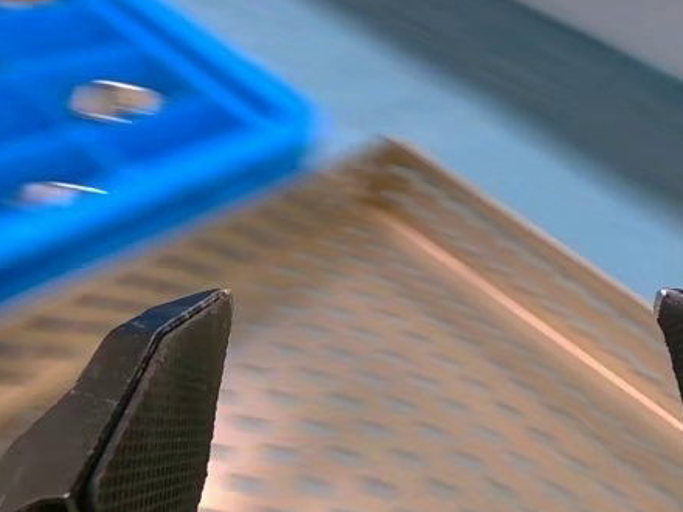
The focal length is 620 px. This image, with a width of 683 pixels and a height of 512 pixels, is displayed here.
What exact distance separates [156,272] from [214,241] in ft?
0.086

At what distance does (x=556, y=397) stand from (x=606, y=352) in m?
0.037

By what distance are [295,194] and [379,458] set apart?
11.1 cm

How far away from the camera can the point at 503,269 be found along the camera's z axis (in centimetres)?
27.7

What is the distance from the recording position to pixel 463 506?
0.201 metres

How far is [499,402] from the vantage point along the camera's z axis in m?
0.234

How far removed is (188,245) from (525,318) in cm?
14.7

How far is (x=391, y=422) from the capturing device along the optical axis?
0.219 meters

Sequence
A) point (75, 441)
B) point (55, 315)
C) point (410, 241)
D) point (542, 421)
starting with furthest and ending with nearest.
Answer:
point (410, 241) → point (542, 421) → point (55, 315) → point (75, 441)

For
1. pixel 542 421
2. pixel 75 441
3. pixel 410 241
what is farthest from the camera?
pixel 410 241

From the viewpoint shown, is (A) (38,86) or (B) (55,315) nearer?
(B) (55,315)

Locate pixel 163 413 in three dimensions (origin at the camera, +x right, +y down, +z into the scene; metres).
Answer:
(-0.021, 0.019, 0.074)

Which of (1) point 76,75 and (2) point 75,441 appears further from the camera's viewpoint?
(1) point 76,75

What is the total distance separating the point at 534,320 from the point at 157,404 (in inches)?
8.71

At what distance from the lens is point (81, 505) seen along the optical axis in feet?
0.191

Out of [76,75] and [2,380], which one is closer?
[2,380]

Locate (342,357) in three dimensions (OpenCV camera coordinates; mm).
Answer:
(0, 39, 235)

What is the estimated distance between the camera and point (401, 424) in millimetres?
219

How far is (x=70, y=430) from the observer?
64 millimetres

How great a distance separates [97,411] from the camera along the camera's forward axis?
6.6 cm

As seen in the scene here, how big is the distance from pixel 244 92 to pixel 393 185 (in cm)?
8.1

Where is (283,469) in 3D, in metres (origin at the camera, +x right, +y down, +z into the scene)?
(-0.019, 0.069, 0.198)

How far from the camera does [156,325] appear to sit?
8.2 cm
